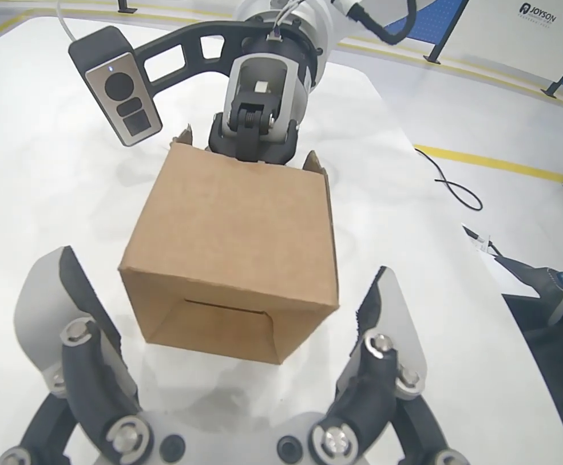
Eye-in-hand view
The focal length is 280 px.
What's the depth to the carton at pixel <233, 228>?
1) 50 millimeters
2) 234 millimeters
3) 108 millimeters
3
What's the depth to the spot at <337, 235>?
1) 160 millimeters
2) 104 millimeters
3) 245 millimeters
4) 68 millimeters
3
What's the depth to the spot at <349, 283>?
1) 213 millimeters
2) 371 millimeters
1
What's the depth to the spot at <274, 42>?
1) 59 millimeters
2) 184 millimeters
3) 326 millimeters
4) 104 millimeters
2
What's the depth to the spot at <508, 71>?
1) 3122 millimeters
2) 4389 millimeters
1
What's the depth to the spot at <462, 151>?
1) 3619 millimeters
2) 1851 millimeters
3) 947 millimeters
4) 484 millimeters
2
